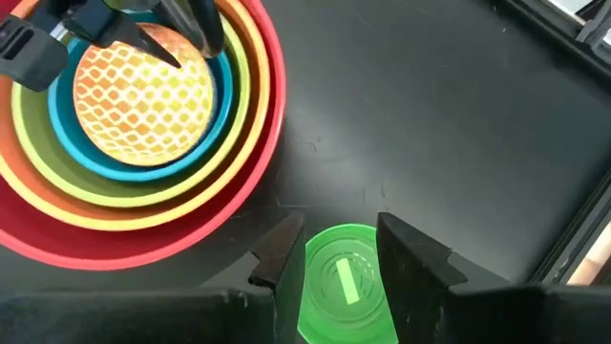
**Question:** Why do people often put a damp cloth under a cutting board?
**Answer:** A damp cloth keeps the cutting board from sliding around while you chop.

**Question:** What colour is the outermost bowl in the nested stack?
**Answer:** The outermost bowl is red.

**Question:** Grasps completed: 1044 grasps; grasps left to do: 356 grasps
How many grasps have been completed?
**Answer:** 1044 grasps have been completed.

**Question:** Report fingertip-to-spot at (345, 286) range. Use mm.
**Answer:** 229 mm

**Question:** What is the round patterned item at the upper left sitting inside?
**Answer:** A stack of nested colourful bowls

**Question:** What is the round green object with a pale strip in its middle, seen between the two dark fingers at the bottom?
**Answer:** It looks like a round green lid or shallow dish with a pale strip at its centre.

